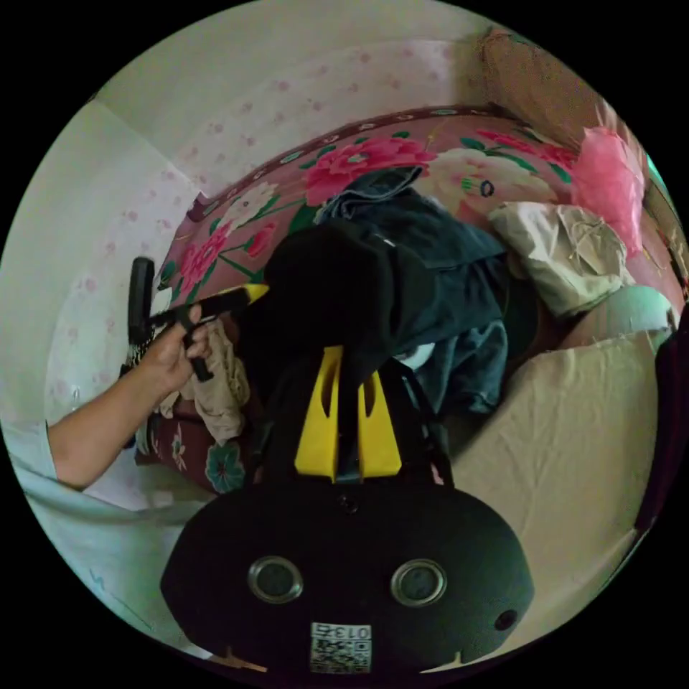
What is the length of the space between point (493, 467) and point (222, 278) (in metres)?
0.866

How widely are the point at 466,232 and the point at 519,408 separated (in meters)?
0.272

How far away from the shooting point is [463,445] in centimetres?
23.6

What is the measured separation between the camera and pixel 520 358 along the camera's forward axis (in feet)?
0.817

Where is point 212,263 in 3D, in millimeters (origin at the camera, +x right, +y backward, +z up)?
(-550, -682, 349)

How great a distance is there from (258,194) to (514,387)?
45.65 inches

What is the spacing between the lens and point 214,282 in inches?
24.75

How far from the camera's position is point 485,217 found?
325mm

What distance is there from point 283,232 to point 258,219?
0.753ft

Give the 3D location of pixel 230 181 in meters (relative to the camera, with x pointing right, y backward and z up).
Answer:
(-0.784, -0.951, 1.128)

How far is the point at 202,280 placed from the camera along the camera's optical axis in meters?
0.677

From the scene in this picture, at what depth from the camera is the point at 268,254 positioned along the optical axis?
54.5cm

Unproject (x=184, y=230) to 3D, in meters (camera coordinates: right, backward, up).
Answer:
(-1.085, -0.952, 0.795)

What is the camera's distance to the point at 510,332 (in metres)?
0.265

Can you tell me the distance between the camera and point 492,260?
264 mm

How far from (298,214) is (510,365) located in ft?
2.249

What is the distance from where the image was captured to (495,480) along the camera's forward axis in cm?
19.3
